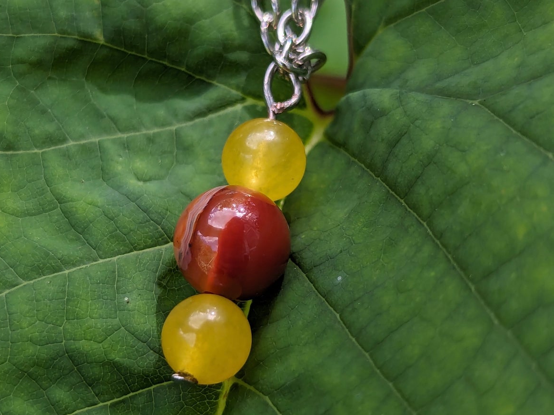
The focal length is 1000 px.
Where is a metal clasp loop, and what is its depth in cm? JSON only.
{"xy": [271, 97], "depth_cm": 7.8}
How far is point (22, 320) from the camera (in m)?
0.07
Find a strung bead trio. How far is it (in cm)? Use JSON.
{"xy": [232, 250], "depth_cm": 7.0}
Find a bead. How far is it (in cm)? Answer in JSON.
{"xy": [232, 243], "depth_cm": 7.0}
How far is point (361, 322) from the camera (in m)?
0.07
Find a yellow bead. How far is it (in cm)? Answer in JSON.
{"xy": [206, 339], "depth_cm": 6.8}
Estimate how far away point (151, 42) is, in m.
0.08
